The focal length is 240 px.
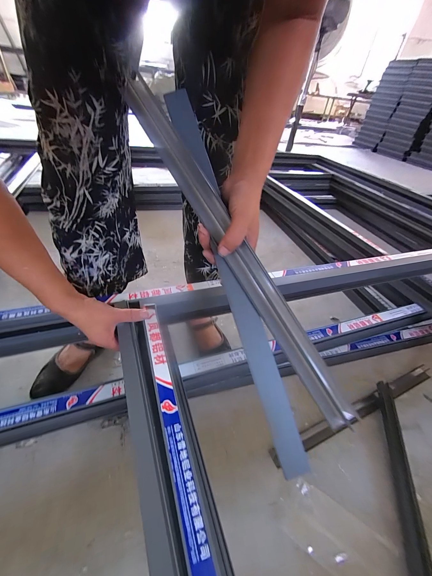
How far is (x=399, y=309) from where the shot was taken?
0.762 m

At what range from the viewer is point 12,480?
1.476ft

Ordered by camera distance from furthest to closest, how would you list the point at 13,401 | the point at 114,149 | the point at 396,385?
the point at 396,385 → the point at 13,401 → the point at 114,149

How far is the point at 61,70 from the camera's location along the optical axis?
1.077 feet

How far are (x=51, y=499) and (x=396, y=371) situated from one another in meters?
0.911

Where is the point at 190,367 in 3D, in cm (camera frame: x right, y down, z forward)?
(-5.5, 17.0, 51.7)

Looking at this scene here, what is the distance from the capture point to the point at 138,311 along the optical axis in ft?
1.361

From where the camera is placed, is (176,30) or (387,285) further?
(387,285)

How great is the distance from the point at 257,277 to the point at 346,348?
0.511 meters

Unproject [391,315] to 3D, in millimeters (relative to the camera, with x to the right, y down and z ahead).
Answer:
(535, 83, 732)

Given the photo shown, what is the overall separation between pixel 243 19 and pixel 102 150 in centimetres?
28.7

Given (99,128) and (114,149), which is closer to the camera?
(99,128)

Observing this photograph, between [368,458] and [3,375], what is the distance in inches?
34.47

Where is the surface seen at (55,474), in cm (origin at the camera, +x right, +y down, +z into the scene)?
(-30.9, 36.1, 46.3)

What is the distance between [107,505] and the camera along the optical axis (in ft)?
1.440

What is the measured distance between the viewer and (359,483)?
50.0 cm

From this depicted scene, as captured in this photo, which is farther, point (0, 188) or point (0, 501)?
point (0, 501)

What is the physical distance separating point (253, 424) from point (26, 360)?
60.7cm

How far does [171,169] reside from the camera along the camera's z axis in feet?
1.138

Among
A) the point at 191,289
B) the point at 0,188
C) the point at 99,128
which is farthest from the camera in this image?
the point at 191,289

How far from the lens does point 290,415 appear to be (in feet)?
1.035

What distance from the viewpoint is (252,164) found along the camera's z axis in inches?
12.38

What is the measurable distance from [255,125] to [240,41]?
17.3 centimetres
